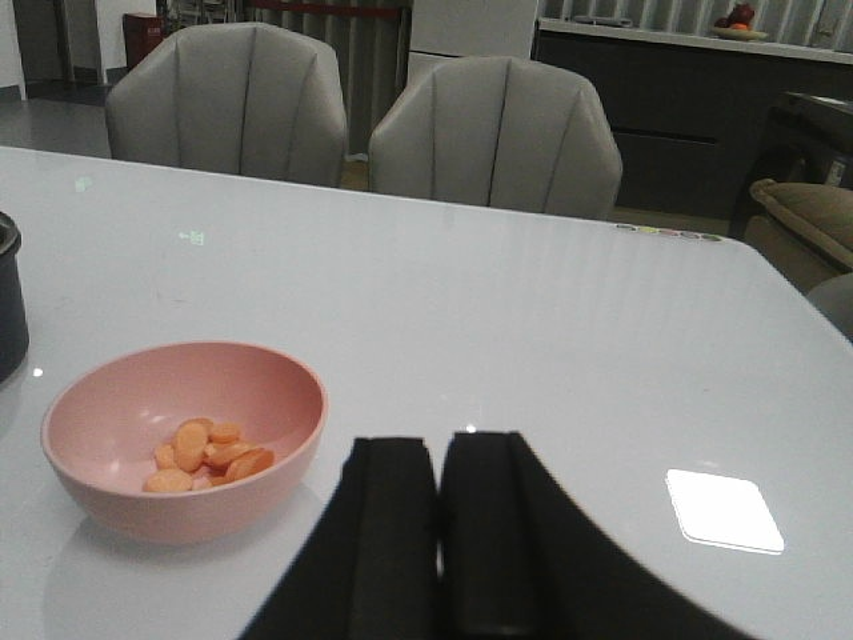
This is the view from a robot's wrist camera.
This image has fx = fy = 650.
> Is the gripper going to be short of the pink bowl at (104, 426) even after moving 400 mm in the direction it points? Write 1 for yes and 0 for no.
0
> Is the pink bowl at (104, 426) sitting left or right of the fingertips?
left
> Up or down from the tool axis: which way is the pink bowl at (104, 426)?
down
